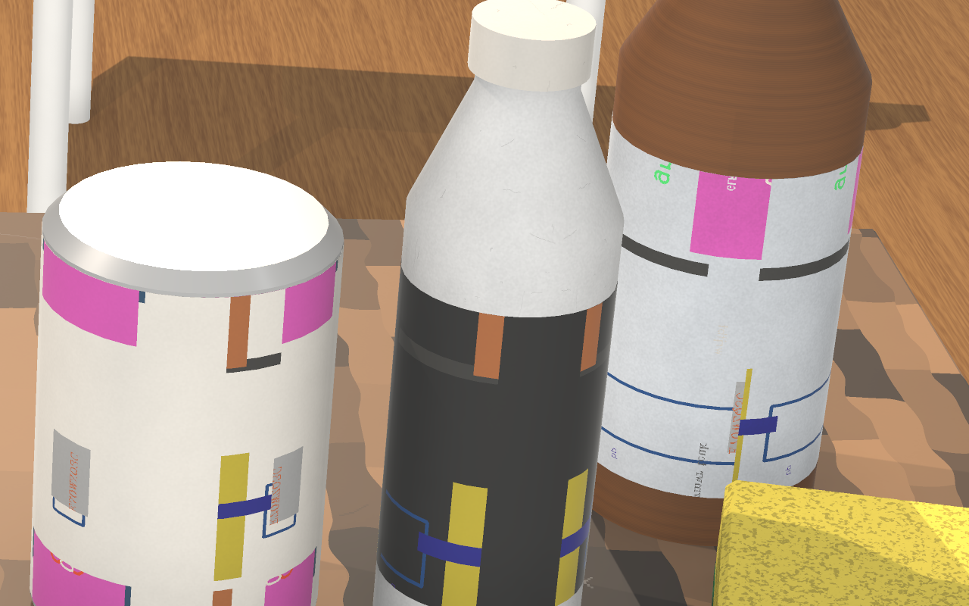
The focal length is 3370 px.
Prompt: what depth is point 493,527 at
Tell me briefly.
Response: The distance between the lens and point 493,527 is 84 cm.

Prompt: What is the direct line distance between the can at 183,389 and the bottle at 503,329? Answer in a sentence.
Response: In the real scene, the can at 183,389 and the bottle at 503,329 are separated by 8 cm, point to point.

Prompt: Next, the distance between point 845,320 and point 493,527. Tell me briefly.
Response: The distance separating point 845,320 and point 493,527 is roughly 26 cm.

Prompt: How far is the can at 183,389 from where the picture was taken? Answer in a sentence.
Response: The can at 183,389 lies at roughly 81 cm from the camera.

